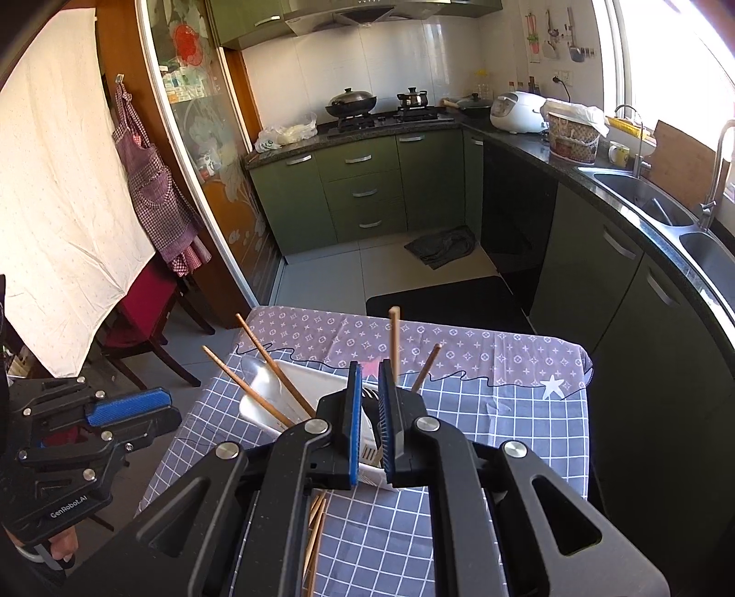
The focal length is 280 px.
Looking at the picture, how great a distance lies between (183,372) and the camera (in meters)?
1.231

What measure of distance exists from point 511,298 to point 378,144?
1.105m

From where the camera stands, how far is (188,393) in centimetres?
127.9

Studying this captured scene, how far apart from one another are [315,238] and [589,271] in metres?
1.585

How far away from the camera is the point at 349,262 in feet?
6.061

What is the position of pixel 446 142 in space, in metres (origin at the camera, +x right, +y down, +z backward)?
(0.470, -0.929, -1.402)

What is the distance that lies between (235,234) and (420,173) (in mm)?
1103

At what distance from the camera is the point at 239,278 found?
1.275 meters

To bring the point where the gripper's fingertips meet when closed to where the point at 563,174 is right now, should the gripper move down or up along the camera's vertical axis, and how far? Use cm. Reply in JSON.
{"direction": "up", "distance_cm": 43.3}

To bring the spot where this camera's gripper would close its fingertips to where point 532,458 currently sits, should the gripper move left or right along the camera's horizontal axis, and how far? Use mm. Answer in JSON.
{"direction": "right", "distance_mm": 45}

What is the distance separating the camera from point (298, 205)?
1.644 m

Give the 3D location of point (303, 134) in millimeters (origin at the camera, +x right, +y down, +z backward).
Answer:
(-386, -1067, -1532)

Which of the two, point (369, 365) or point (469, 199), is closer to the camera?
point (369, 365)

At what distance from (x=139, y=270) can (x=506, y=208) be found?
1.648 m

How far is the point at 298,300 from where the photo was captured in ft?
5.508

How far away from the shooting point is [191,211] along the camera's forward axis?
40.23 inches

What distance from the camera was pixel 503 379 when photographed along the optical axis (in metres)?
0.349

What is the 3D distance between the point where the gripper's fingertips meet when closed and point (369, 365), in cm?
28.7

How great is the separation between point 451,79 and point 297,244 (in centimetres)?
167.3

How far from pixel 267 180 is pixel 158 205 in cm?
73.1

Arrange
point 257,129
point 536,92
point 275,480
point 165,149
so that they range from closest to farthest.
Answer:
point 275,480 < point 165,149 < point 536,92 < point 257,129

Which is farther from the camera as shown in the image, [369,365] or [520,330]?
[520,330]

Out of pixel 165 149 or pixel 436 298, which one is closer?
pixel 165 149

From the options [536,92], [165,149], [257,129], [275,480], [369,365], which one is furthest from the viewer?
[257,129]

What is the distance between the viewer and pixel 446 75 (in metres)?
1.482

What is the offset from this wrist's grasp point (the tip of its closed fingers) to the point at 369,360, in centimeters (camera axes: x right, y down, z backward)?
(0.6, 4.9, -29.1)

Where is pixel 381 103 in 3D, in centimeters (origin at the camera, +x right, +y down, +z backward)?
(12.0, -141.5, -164.3)
